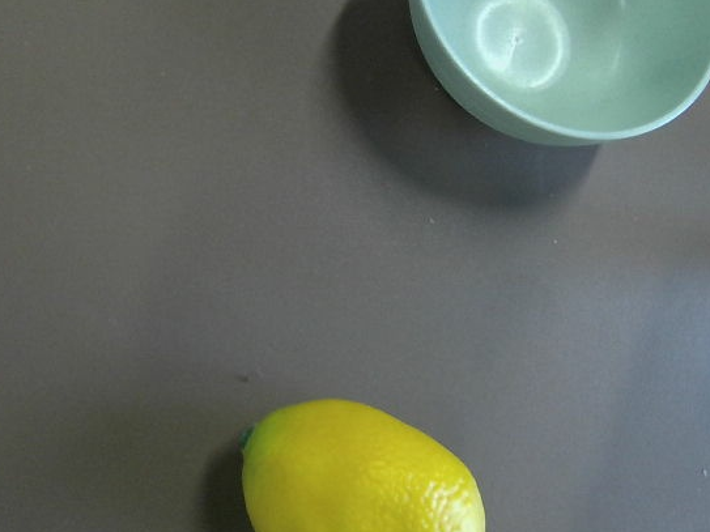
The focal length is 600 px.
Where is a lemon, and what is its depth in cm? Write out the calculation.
Location: (361, 488)
Edge pixels: (242, 479), (475, 479)
Span in pixels = 475 - 242 = 233 px
Real span ≈ 7.8 cm
Depth = focal length * real span / span in pixels = 600 * 7.8 / 233 = 20.1 cm
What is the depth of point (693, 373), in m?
0.283
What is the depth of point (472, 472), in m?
0.252
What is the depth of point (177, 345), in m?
0.235
